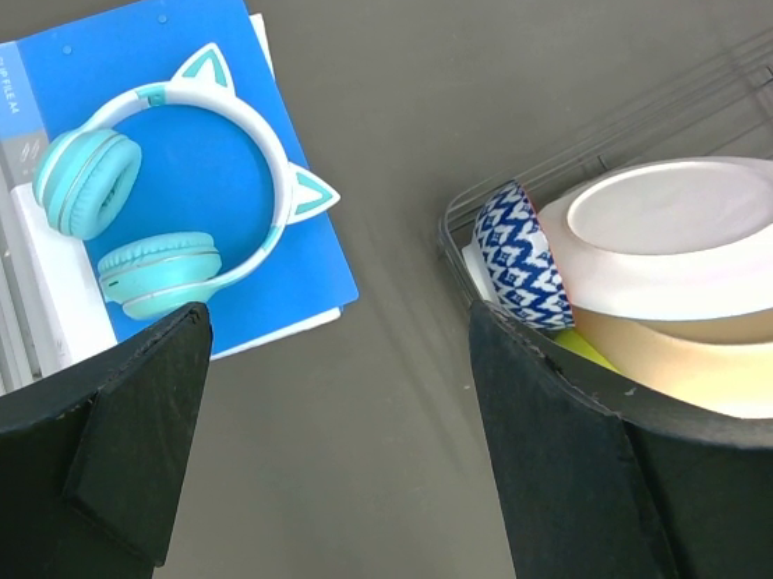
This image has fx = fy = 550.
**If the picture stays fixed, which way must the frame move to put the blue-and-white patterned bowl at pixel (511,237) in the centre, right or left?**
right

**With the gripper at the image centre, which of its sides is less likely to bump the teal headphones, left or right?**
right

**If I add a logo on one half, which half makes it overlap the teal headphones, left or right?**
left

